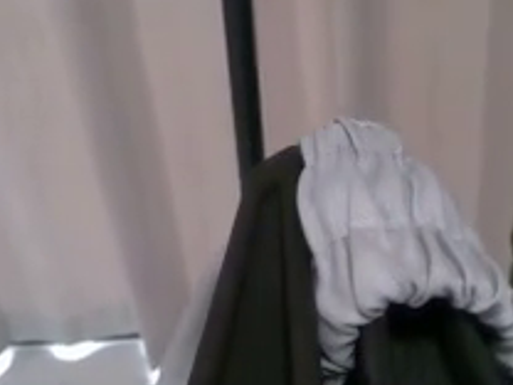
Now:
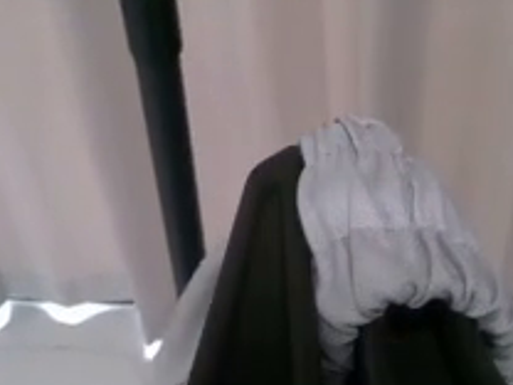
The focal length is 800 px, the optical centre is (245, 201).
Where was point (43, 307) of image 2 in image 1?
[46, 348]
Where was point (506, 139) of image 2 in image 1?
[468, 138]
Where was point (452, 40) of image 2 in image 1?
[413, 51]
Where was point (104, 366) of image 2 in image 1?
out of view
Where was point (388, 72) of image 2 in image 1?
[360, 84]
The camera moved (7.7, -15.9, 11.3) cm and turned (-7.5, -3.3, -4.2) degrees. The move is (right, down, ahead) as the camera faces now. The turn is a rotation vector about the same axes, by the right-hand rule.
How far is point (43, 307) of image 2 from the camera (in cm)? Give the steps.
In image 1: (46, 348)
Lens distortion: small
Corrected for the turn = (46, 348) rotated by (7.5, 3.3, 4.2) degrees = (91, 228)
Disparity in y = 228 - 307 = -79 px
Pixels from centre = 228 - 201 = 27 px
Depth = (focal length × move down - pixels from centre × move ahead) / disparity = (800 × (-15.9) - 27 × 11.3) / (-79) = (-12720 - 305.1) / (-79) = -13025.1 / (-79) = 164.9 cm
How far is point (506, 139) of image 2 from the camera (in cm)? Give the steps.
In image 1: (468, 138)
Lens distortion: small
Corrected for the turn = (468, 138) rotated by (7.5, 3.3, 4.2) degrees = (531, 48)
Disparity in y = 48 - 139 = -91 px
Pixels from centre = 48 - 201 = -153 px
Depth = (focal length × move down - pixels from centre × move ahead) / disparity = (800 × (-15.9) - (-153) × 11.3) / (-91) = (-12720 - (-1728.9)) / (-91) = -10991.1 / (-91) = 120.8 cm
